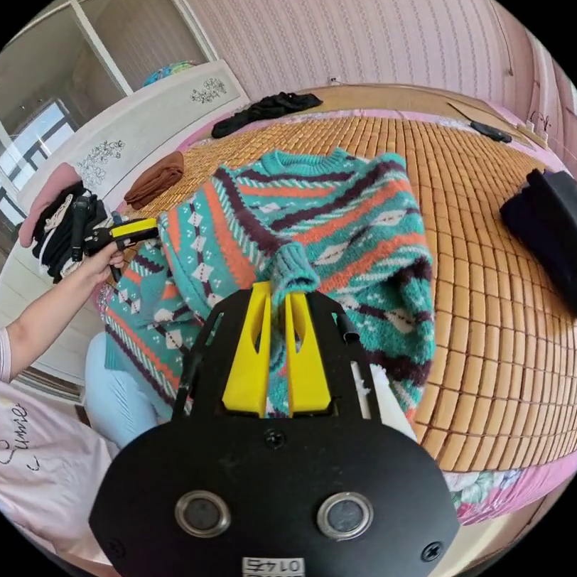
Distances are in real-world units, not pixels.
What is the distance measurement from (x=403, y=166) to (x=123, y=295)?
2.094 feet

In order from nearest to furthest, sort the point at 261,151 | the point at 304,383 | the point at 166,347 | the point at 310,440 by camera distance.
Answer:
the point at 310,440 < the point at 304,383 < the point at 166,347 < the point at 261,151

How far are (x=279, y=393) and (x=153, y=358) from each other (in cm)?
22.3

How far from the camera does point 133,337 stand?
308 millimetres

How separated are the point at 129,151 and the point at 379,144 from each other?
1415mm

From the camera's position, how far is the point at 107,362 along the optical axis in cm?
35.6

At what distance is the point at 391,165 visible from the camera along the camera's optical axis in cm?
27.0

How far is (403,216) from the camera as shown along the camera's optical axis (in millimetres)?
225

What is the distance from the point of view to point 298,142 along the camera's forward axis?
551 millimetres

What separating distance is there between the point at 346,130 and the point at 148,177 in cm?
79.1

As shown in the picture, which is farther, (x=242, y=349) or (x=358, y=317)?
(x=358, y=317)

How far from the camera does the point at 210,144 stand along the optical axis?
87.9cm

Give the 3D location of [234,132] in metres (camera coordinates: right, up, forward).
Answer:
(-0.292, 0.871, 0.880)

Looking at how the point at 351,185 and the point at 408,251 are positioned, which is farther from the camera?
the point at 351,185

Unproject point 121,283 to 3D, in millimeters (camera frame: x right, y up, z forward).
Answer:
(-413, 10, 388)

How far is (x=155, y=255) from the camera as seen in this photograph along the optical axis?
15.95 inches

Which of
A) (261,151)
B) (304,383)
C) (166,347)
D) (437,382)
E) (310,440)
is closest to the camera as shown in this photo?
(310,440)

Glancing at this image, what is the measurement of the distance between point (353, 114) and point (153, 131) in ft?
4.217

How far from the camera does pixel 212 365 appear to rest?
68mm

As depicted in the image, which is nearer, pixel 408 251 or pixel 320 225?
pixel 408 251

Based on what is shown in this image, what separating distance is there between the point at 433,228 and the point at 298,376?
33.1 cm

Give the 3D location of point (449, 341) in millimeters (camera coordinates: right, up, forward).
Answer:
(193, -64, 189)

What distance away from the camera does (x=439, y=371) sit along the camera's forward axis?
0.178 meters
